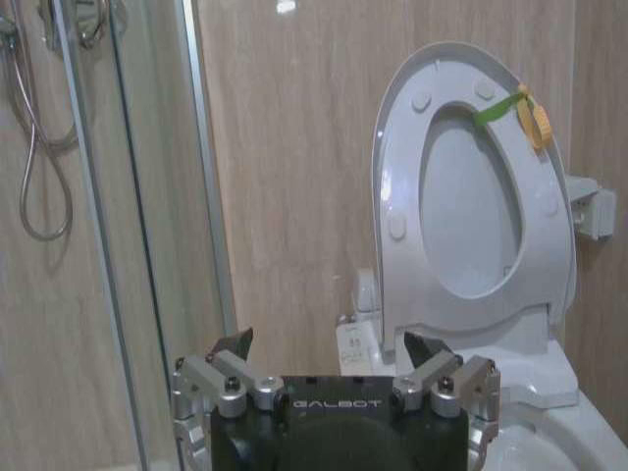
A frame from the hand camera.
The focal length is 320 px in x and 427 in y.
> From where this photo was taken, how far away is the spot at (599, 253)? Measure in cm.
Close to 90 cm.
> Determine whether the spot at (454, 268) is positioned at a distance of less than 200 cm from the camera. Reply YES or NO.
YES.
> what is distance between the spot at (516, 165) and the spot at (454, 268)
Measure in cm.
Straight line: 20 cm.
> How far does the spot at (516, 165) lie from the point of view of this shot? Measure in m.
Estimated at 0.63 m.
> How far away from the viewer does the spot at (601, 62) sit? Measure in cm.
I'd say 85 cm.
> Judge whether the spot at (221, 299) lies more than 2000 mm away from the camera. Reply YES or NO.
NO.
